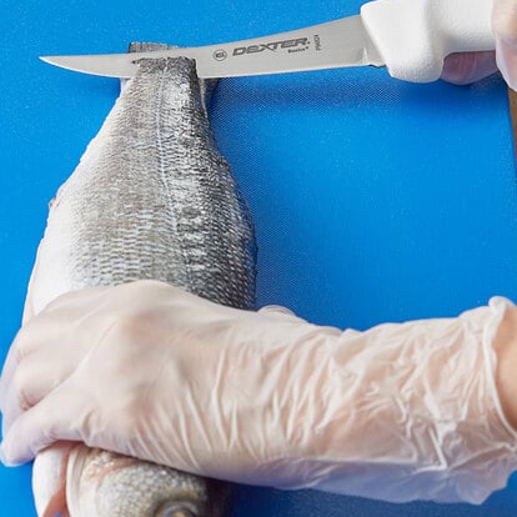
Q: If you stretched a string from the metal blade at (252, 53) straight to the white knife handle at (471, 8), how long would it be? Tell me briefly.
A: About 3.7 inches, straight-line.
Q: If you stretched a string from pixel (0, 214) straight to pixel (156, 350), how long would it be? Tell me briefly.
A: About 5.5 inches, straight-line.
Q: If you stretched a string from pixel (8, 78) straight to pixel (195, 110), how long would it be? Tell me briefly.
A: About 3.7 inches, straight-line.
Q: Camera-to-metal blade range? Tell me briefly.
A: Somewhere near 27.8 inches.
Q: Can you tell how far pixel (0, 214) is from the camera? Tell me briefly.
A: The camera is 26.4 inches from pixel (0, 214).
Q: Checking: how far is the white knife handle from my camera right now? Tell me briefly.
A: Its depth is about 27.3 inches.
